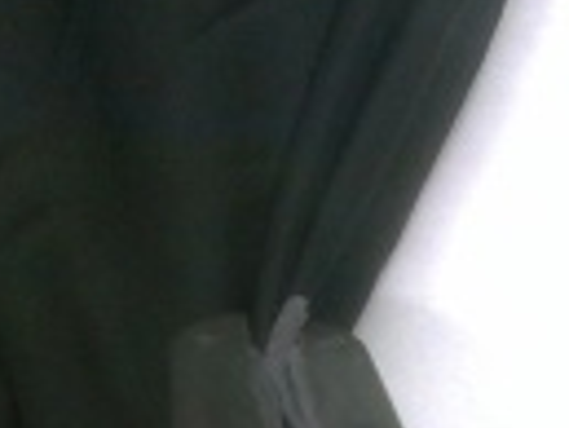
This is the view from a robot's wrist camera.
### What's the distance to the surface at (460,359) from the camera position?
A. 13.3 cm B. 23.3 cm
A

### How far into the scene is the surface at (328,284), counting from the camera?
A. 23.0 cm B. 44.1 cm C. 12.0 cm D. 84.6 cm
C

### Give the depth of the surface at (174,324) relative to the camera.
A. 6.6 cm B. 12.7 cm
B

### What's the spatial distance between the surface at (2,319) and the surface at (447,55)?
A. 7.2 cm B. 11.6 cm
A

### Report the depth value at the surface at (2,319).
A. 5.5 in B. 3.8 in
A

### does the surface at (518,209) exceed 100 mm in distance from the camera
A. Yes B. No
A

